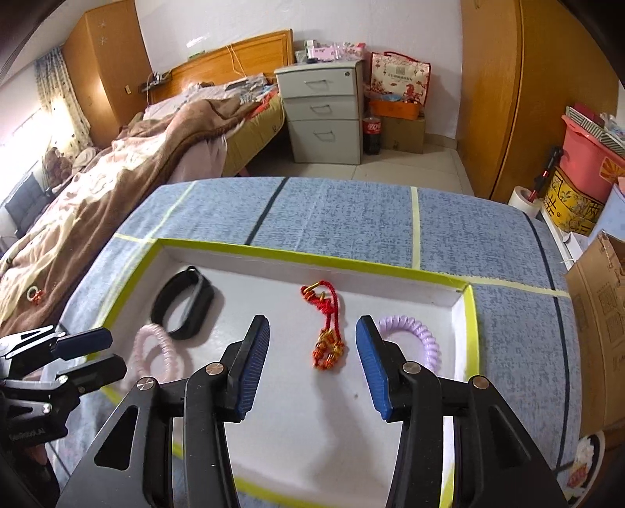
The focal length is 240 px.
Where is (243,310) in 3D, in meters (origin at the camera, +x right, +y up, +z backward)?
(-0.053, -0.037, -0.180)

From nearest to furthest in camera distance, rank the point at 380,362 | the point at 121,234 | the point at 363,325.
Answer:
the point at 380,362 → the point at 363,325 → the point at 121,234

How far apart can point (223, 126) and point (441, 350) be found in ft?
3.33

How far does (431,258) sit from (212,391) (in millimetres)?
187

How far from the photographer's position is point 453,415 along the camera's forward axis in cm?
6.1

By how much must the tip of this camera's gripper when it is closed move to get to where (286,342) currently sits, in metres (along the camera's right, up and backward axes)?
(-0.018, -0.019, -0.031)

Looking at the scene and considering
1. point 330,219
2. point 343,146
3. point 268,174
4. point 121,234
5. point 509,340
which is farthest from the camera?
point 268,174

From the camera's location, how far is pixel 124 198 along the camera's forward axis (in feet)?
1.64

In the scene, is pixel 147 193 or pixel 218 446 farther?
pixel 147 193

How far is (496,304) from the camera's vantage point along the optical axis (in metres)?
0.15

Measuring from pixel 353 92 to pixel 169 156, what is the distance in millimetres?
845

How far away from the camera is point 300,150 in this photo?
4.091ft

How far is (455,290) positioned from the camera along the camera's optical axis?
142 millimetres

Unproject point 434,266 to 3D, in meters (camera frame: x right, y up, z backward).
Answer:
(0.103, -0.003, -0.182)

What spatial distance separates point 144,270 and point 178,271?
3.7cm

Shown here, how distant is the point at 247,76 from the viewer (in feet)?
3.88

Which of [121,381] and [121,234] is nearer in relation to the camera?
[121,381]

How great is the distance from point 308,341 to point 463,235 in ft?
0.56

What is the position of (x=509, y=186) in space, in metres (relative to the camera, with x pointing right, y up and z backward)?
(0.774, 0.297, -0.665)

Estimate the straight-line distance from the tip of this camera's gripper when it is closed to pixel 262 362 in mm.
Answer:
37

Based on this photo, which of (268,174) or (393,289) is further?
(268,174)

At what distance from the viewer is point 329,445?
0.370ft

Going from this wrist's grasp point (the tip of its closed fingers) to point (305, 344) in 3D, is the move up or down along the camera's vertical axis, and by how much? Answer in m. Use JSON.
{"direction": "down", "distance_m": 0.019}

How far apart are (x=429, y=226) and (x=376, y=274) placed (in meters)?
0.10

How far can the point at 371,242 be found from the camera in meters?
0.21

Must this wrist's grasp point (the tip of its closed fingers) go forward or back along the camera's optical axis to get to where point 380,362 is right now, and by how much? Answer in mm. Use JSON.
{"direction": "back", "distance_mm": 48}

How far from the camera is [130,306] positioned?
0.589 feet
